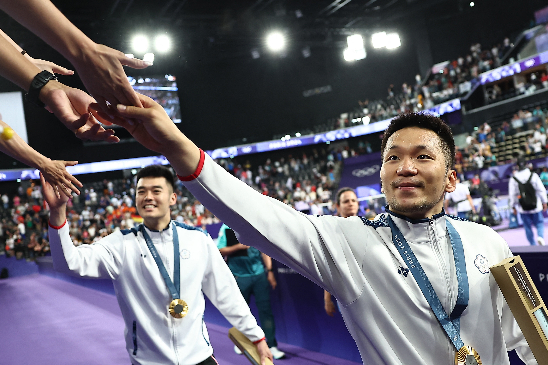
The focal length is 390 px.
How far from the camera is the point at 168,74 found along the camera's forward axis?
145 inches

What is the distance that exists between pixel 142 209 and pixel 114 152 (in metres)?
16.8

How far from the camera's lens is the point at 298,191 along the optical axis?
20625mm

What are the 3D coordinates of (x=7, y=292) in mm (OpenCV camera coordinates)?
(-5823, 2404, 8578)

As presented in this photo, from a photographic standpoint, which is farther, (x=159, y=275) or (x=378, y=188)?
(x=378, y=188)

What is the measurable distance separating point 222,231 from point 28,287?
23.2 ft

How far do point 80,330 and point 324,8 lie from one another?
18.0 meters

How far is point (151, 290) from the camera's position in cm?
233

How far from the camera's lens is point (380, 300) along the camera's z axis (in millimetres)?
1240

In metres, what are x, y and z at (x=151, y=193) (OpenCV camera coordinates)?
(-0.79, 0.07, 2.53)

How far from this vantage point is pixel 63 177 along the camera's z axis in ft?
3.95

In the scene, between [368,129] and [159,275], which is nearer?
[159,275]

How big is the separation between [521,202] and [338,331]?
504 centimetres

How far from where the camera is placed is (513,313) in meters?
1.16

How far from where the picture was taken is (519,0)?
66.0 ft

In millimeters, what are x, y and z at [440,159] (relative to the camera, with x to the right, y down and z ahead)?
(563, -78, 1327)

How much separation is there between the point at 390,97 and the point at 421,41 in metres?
3.87

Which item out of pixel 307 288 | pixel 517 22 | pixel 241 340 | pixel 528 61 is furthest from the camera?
pixel 517 22

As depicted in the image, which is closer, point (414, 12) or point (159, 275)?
point (159, 275)

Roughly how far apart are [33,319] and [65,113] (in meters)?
5.80

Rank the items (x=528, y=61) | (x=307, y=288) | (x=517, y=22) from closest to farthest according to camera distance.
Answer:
(x=307, y=288) < (x=528, y=61) < (x=517, y=22)

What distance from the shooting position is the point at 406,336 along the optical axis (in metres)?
1.21

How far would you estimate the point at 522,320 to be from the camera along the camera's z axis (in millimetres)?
1162
